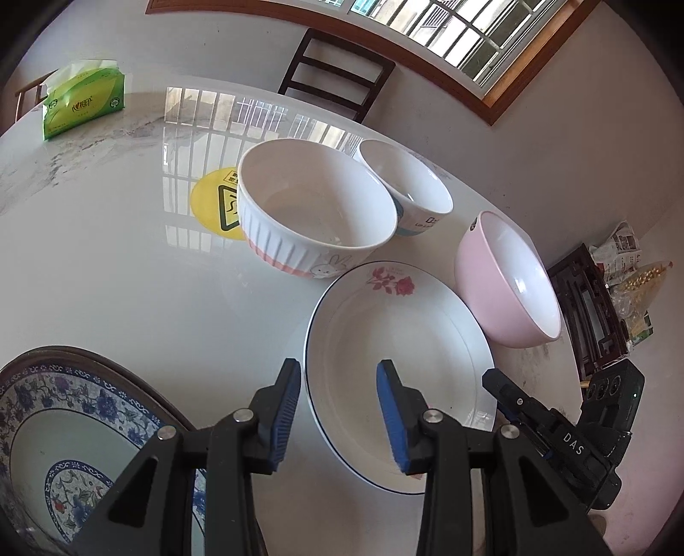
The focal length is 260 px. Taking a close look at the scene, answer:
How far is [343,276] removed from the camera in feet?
0.56

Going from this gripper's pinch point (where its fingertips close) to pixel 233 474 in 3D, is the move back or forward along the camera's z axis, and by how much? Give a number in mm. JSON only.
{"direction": "back", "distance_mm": 79}

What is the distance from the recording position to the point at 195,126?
0.23m

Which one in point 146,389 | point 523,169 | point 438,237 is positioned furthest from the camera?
point 523,169

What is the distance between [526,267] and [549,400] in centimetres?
21.3

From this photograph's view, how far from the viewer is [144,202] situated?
0.537 ft

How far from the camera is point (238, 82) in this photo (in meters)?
0.69

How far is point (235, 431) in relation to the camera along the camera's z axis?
6.7 cm

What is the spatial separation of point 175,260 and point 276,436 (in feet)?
0.47

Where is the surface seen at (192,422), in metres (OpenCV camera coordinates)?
(-0.080, 0.069, 0.116)

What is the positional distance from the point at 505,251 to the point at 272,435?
30.6 centimetres

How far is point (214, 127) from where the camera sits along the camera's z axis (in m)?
0.25

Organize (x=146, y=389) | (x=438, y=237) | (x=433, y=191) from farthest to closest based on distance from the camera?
(x=438, y=237)
(x=433, y=191)
(x=146, y=389)

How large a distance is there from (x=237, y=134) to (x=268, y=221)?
0.22m

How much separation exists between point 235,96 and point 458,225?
1.361 feet

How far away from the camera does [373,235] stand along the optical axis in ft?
0.61

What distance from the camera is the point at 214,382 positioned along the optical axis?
0.13m

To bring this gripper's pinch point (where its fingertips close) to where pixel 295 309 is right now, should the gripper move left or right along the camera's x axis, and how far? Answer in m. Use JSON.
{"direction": "left", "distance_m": 0.028}

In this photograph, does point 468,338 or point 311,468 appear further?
point 468,338

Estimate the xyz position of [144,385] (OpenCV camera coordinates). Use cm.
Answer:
(-9.1, 4.2, 9.4)

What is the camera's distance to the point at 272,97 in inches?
13.77

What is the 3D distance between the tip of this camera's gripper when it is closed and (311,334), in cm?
2.3

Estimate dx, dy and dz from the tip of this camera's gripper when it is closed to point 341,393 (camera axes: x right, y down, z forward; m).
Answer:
(0.003, 0.028, 0.032)

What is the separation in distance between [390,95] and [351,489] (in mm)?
1120

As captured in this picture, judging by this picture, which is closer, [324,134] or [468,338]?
[468,338]

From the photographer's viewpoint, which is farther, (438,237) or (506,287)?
(438,237)

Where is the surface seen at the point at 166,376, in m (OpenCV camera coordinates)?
(-0.097, 0.046, 0.121)
